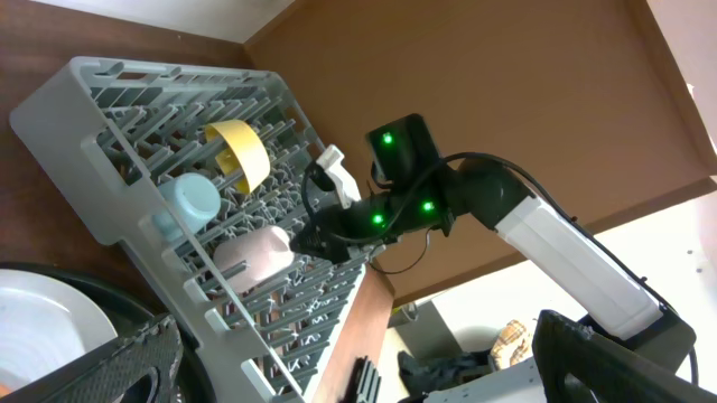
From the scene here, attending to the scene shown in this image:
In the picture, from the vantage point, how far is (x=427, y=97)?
858mm

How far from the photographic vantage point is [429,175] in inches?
15.52

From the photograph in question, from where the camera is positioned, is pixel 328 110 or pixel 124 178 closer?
pixel 124 178

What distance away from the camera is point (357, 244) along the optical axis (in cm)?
43.1

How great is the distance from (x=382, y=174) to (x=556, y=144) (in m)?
0.586

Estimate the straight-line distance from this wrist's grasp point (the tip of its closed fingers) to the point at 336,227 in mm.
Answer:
336

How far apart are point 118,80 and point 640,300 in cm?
60.9

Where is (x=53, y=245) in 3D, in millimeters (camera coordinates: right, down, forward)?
(-299, 42, 352)

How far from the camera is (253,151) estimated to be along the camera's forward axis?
518 millimetres

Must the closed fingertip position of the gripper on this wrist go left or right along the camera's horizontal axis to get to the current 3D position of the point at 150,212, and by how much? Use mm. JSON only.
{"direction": "left", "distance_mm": 212}

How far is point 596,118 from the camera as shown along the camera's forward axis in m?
0.778

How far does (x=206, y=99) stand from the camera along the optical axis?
588 millimetres

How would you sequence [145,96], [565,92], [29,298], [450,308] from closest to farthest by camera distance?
[29,298] < [145,96] < [565,92] < [450,308]

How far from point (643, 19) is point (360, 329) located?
0.851 m

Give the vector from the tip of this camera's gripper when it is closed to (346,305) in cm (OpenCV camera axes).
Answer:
(-2.3, 16.5, 61.2)

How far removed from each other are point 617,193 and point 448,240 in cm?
39.3

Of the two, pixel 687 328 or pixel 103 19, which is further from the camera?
pixel 103 19

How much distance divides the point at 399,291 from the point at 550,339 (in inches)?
38.66

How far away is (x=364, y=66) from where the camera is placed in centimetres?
88.0

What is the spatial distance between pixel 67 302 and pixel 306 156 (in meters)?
0.542

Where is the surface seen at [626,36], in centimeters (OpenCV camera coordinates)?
(54.4, -33.9, 73.2)

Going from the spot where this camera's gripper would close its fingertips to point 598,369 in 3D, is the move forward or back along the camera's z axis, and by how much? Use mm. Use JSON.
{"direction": "back", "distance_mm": 25}

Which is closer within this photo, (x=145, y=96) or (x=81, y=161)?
(x=81, y=161)

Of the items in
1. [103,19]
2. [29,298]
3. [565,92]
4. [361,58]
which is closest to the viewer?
[29,298]

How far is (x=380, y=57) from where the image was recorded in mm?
866

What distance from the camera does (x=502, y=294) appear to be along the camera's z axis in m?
2.333

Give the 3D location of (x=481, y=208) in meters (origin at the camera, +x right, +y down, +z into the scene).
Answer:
(0.126, 0.006, 0.374)
